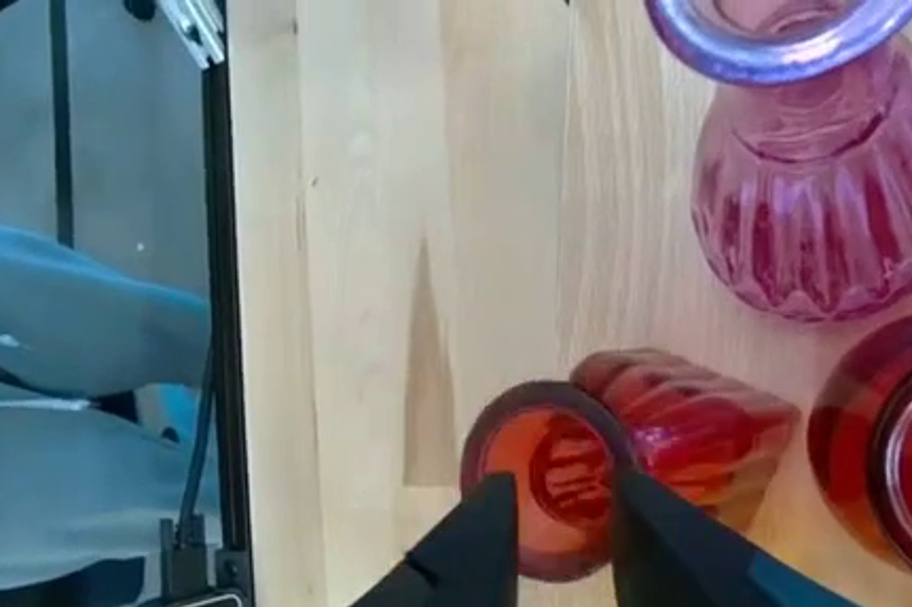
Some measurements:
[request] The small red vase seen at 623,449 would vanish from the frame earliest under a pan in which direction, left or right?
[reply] Left
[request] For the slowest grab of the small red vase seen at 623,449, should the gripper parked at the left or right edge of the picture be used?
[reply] Left
